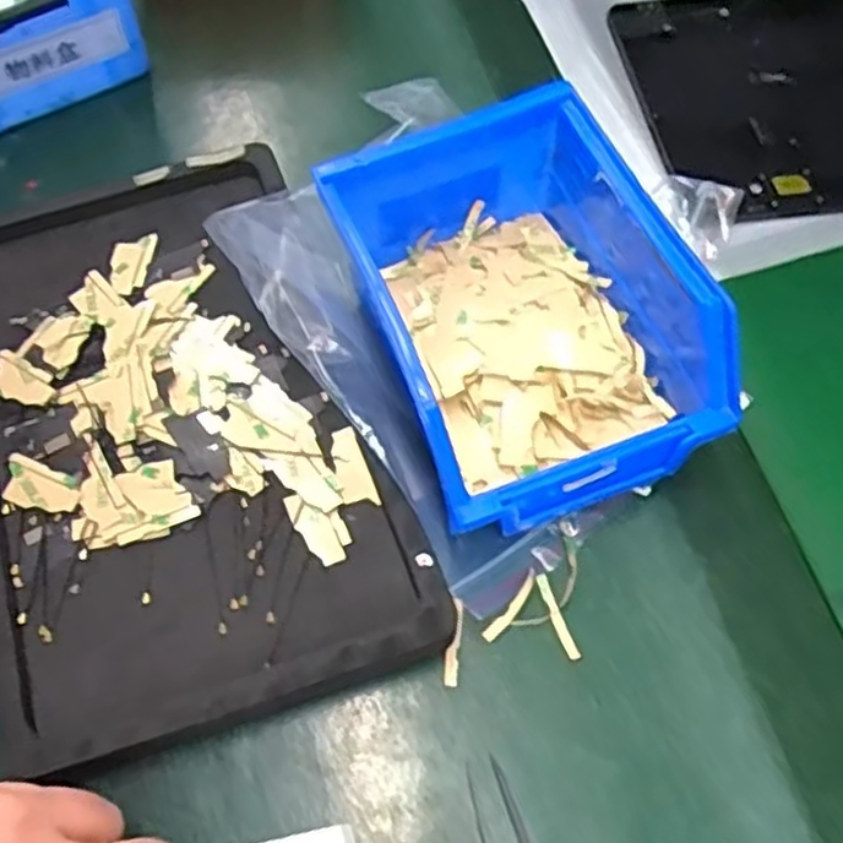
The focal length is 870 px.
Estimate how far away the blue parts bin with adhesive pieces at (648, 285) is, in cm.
32.6
